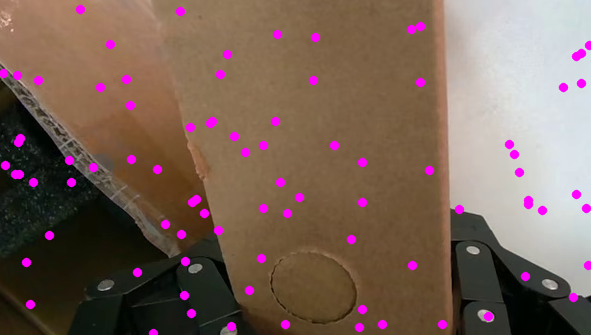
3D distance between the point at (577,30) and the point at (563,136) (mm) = 79
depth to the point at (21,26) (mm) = 154
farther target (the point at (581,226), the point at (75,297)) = point at (75,297)
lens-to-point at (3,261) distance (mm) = 398
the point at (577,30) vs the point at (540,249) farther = point at (540,249)
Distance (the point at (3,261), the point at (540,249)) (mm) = 484
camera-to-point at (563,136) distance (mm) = 310
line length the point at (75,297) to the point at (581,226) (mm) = 484
